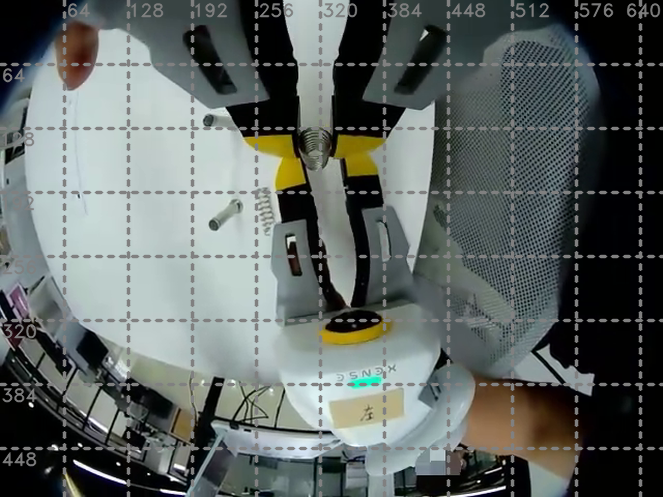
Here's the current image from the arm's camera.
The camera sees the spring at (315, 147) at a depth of 11.3 cm.
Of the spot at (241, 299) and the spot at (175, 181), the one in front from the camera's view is the spot at (175, 181).
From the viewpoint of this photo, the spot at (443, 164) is 22.6 cm away.
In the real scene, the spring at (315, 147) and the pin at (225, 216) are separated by 12.2 cm, point to point.
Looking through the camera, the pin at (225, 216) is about 19.3 cm away.
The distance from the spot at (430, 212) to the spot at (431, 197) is 2.1 cm.
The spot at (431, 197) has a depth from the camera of 25.9 cm.
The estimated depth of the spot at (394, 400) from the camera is 5.5 cm.
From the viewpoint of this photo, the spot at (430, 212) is 26.4 cm away.
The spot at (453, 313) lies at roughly 22.9 cm from the camera.
